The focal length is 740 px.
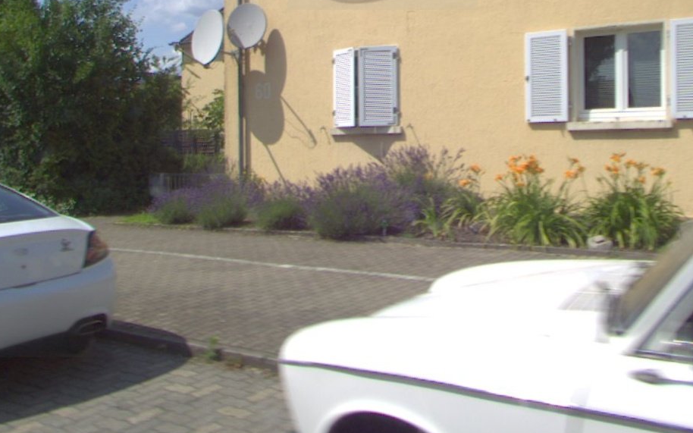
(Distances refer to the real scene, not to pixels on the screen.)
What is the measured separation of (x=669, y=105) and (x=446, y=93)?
3512mm

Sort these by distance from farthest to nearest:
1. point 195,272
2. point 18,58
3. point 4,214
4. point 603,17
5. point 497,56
1. point 18,58
2. point 497,56
3. point 603,17
4. point 195,272
5. point 4,214

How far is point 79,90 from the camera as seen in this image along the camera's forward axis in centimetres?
1498

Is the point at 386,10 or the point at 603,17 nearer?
the point at 603,17

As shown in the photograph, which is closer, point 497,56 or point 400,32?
point 497,56

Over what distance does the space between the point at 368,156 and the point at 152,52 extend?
6049 millimetres

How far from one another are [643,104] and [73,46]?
11065 mm

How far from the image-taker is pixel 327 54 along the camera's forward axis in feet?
44.0

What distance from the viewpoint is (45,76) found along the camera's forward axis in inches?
591

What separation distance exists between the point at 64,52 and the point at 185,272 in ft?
33.1

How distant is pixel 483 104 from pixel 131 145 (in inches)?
309

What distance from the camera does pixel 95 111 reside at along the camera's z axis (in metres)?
15.4

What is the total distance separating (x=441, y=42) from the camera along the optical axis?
1201cm

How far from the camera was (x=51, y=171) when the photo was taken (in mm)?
14764

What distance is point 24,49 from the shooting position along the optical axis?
49.8ft

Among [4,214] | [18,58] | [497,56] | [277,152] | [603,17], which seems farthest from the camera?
[18,58]

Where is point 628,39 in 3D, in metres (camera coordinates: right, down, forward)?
(4.09, -2.46, 10.42)

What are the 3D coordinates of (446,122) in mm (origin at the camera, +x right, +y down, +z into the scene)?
(1654, -1492, 12078)

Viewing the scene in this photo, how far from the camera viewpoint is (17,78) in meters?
14.7

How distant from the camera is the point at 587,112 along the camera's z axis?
35.8ft

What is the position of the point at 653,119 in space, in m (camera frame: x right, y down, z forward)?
(4.38, -1.32, 10.31)

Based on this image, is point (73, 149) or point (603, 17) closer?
point (603, 17)

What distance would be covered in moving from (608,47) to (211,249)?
6315mm
